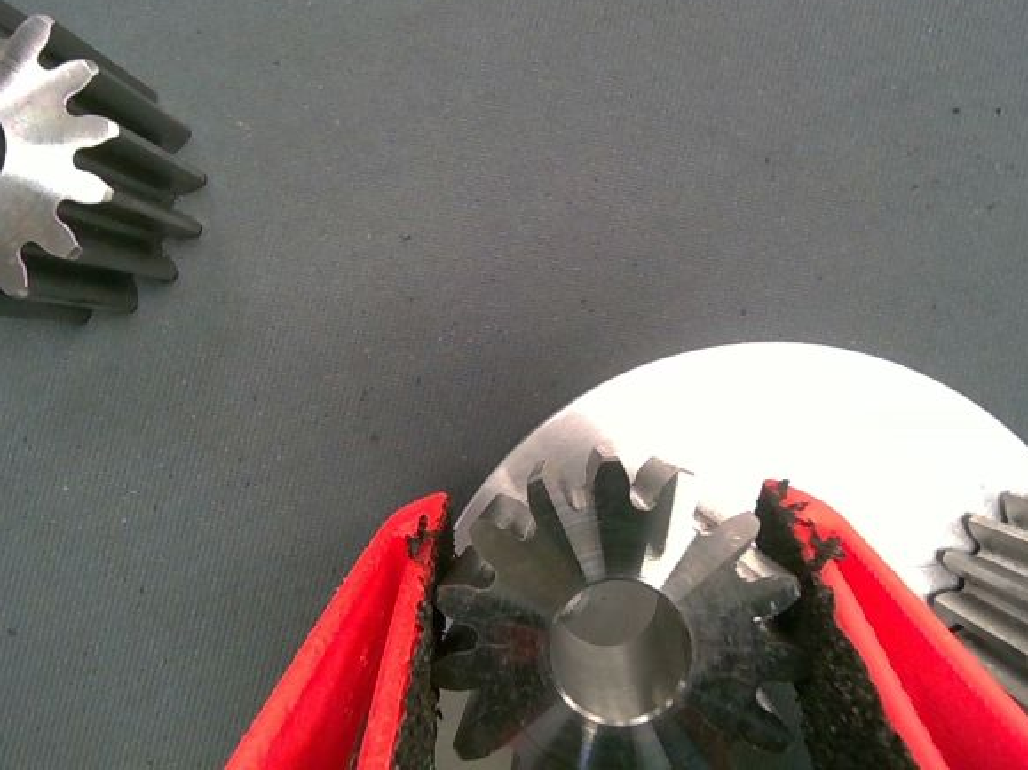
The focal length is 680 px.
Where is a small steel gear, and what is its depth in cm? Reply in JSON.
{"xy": [79, 180], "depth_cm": 10.6}
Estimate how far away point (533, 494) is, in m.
0.08
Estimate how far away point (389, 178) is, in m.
0.14
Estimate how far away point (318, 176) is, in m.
0.14
